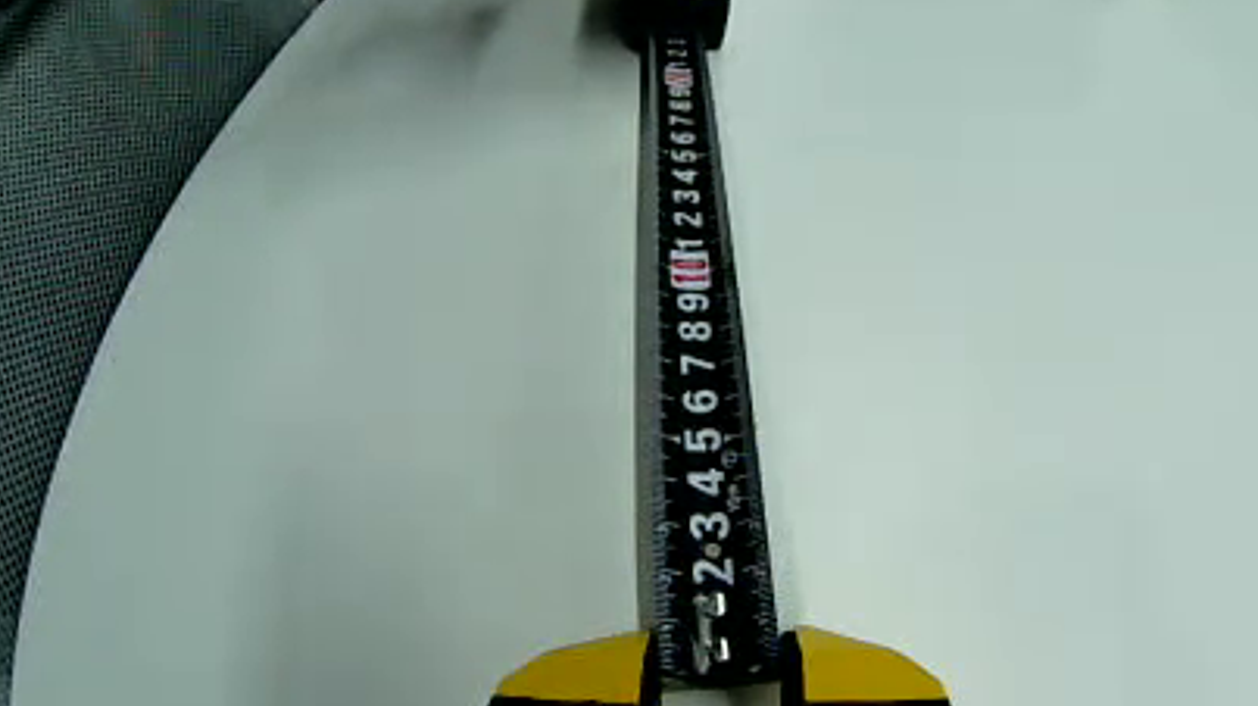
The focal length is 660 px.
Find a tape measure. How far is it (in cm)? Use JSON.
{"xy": [710, 535], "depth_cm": 12.3}
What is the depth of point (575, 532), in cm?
14.3
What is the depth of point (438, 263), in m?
0.192
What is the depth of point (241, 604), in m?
0.122
